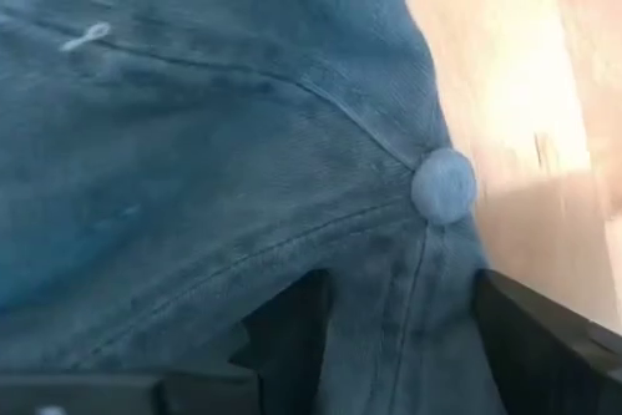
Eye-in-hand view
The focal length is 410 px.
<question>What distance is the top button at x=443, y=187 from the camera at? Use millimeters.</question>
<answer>98 mm.</answer>
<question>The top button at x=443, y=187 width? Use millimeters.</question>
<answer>16 mm.</answer>
